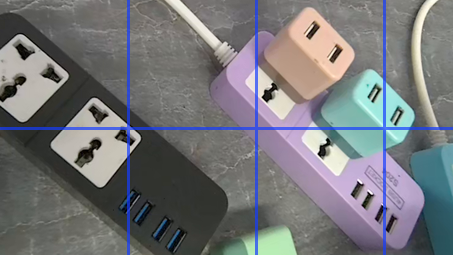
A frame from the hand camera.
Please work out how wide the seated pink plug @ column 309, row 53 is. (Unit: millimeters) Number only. 43
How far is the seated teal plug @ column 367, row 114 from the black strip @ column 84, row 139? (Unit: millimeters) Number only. 155
